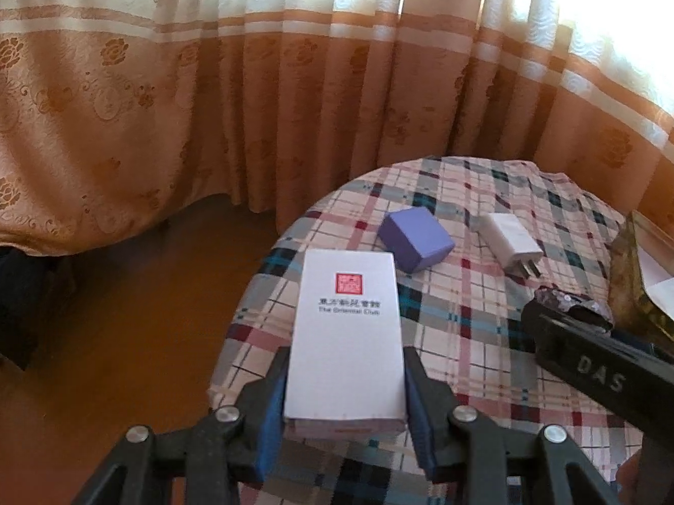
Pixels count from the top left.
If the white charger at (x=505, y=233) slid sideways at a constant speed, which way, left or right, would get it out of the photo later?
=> Left.
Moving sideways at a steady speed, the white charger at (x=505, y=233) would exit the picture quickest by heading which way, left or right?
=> Right.
